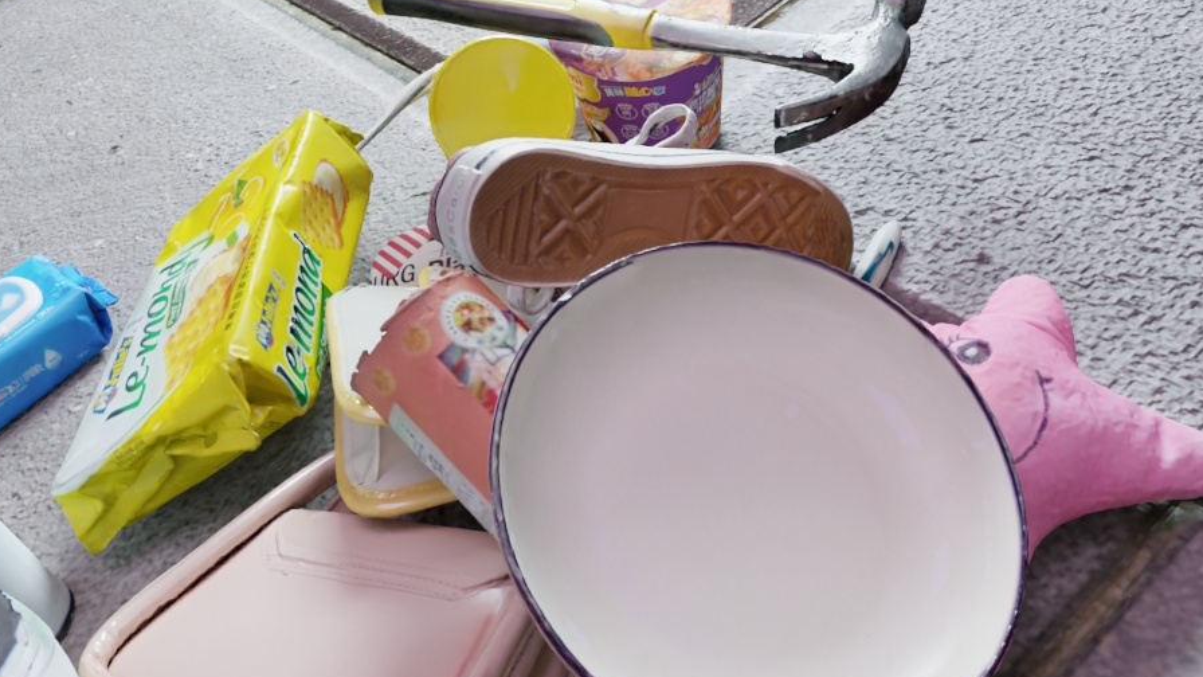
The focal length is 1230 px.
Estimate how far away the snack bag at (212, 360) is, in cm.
69.9
